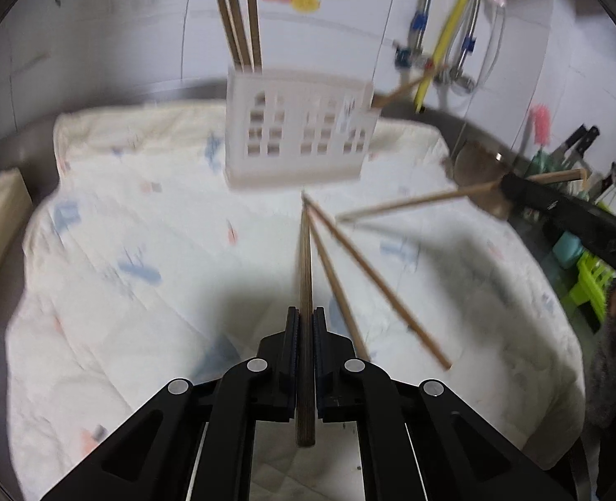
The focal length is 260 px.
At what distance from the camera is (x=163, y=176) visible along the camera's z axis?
28.8cm

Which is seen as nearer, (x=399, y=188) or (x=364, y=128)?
(x=364, y=128)

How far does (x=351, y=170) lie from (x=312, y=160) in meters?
0.073

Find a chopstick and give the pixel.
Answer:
[305,273]

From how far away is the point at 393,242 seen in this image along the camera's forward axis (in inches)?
10.72

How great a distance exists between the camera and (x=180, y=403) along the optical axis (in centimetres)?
5.6

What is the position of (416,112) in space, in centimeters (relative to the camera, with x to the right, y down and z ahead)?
(22.8, -29.0, 44.7)

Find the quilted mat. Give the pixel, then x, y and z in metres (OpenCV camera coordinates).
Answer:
(138, 231), at (-0.172, -0.019, 0.218)

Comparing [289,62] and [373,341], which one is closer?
[373,341]

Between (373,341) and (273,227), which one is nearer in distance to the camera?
(373,341)

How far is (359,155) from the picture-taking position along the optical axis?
1.095 ft

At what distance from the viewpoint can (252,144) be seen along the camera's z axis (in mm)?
256

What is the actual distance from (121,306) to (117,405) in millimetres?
81

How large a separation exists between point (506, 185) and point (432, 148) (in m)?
0.446

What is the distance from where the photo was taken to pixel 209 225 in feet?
0.799

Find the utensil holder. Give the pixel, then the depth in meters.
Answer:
(300, 136), 0.268 meters

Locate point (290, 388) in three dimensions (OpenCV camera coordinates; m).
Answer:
(-0.005, 0.044, 0.073)

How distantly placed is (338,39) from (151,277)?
435 millimetres

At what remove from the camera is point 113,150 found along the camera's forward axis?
268mm

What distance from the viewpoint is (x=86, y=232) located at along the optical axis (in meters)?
0.199
